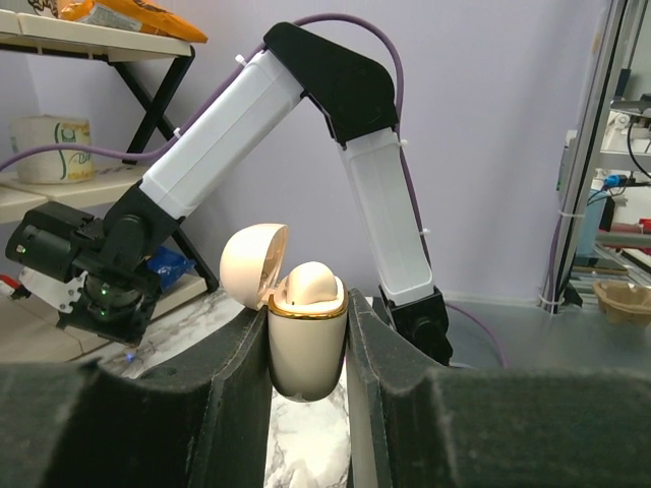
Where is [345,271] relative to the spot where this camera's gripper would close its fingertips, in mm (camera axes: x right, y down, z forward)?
(41, 28, 665)

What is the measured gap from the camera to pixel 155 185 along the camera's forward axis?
384mm

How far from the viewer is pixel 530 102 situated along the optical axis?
65.5 centimetres

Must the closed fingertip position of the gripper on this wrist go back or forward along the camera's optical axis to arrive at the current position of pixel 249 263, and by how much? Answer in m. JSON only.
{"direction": "back", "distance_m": 0.037}

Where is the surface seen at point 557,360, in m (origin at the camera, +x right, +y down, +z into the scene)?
(0.344, 0.167, 0.592)

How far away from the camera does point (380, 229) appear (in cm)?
42.2

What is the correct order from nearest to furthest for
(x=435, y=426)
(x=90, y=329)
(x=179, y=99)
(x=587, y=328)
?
(x=435, y=426) → (x=90, y=329) → (x=587, y=328) → (x=179, y=99)

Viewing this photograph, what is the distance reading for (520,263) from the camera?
0.750 m

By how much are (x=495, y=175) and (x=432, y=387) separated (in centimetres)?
74.3

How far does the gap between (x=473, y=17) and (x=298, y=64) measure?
1.421ft

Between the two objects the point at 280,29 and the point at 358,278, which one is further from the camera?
the point at 358,278

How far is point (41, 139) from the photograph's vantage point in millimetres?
560

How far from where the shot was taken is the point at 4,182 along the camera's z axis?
0.573 metres

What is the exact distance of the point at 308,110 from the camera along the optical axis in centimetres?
71.8

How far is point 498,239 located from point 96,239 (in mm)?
651

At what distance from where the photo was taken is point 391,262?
436 mm

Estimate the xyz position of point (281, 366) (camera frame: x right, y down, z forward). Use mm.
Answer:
(-9, 23, 79)

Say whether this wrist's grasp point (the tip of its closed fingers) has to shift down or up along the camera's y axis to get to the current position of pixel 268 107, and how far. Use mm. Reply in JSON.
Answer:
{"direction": "up", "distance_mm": 152}

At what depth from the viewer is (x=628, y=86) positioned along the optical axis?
146.03 inches

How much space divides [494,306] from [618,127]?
357mm

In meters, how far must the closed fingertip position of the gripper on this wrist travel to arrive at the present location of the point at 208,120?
0.283

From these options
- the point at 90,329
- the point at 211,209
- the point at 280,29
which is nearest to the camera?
the point at 280,29

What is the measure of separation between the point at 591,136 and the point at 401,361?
71.4 cm

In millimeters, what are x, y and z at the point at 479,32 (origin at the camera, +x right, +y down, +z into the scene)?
(243, -348, 633)

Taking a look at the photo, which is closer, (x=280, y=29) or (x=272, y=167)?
(x=280, y=29)

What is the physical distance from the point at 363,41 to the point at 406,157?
208 millimetres

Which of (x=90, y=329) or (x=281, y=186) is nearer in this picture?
(x=90, y=329)
